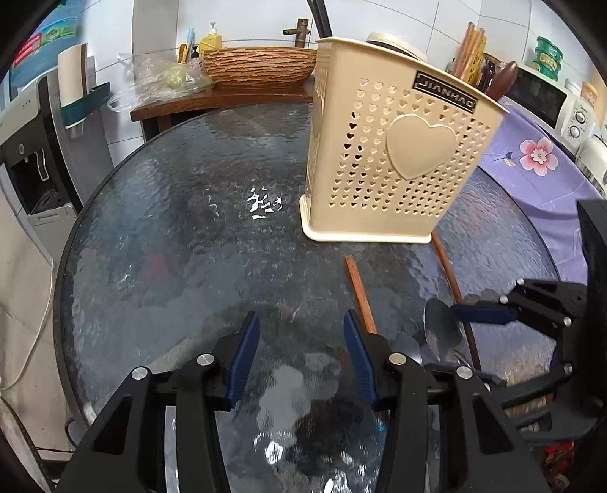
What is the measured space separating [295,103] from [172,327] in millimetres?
552

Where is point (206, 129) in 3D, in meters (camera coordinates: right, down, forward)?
(-0.171, -0.224, 0.346)

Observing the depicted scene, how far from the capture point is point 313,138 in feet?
0.514

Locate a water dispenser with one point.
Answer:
(34, 152)

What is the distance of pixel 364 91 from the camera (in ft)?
0.332

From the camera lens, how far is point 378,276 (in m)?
0.185

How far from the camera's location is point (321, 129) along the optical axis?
0.128 m

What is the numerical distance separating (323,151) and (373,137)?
0.034 meters

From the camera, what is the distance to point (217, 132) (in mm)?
337

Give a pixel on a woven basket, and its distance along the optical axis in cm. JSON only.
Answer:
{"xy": [258, 68], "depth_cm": 48.9}

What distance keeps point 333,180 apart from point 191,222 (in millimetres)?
137

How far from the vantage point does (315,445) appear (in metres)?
0.103

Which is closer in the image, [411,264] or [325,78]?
[325,78]

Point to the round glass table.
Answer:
(171, 247)

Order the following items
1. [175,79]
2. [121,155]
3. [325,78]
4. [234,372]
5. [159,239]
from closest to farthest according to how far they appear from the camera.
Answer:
[234,372], [325,78], [159,239], [175,79], [121,155]

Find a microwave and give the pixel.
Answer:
[543,99]

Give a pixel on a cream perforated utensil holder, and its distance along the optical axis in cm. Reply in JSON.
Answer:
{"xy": [398, 159], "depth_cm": 13.8}

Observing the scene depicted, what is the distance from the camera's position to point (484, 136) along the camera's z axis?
11.7 cm

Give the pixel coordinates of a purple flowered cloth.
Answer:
(531, 163)

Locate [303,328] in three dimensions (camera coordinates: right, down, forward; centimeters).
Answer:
(0.0, 4.9, 15.2)

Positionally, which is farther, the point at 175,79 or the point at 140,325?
the point at 175,79

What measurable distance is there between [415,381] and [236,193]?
228mm

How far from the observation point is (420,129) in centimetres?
11.8
